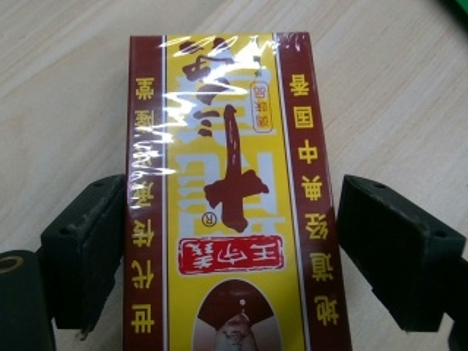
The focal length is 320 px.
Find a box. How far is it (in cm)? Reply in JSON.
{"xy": [233, 268], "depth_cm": 7.9}
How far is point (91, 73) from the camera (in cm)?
12.7
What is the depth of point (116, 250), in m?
0.080
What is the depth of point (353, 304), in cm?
10.7
